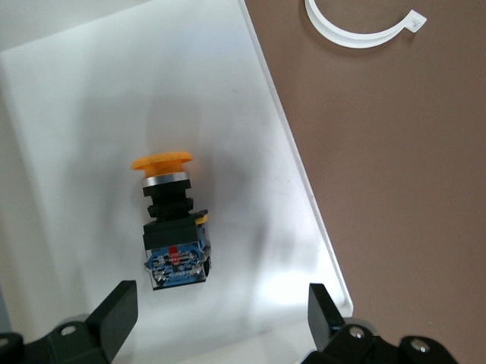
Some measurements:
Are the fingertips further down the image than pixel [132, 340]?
No.
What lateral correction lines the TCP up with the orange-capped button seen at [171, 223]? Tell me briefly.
Looks like 3.3 centimeters to the left.
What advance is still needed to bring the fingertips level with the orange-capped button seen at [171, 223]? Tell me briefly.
About 1.8 centimeters, forward only.
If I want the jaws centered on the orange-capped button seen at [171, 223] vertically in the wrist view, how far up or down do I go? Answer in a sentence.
Offset is 3.4 centimeters up.
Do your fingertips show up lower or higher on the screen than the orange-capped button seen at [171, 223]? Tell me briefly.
In the photo, the fingertips appear lower than the orange-capped button seen at [171, 223].
